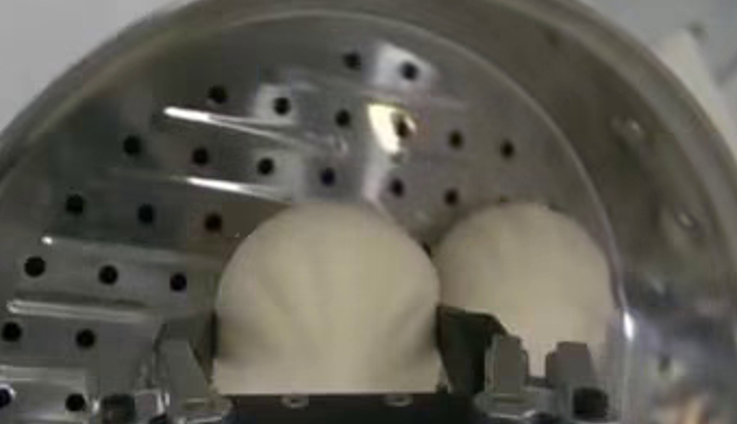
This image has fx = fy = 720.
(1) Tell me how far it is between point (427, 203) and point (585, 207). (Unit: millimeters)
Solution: About 71 millimeters apart.
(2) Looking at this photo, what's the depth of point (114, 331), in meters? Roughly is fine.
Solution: Depth: 0.25 meters.
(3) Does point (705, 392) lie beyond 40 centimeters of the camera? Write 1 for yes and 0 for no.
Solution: 0
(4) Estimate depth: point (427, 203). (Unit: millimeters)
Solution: Depth: 292 millimeters.
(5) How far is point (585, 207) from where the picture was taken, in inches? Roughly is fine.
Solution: The depth is 12 inches.
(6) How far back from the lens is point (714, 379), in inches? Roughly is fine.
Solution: About 11 inches from the camera.
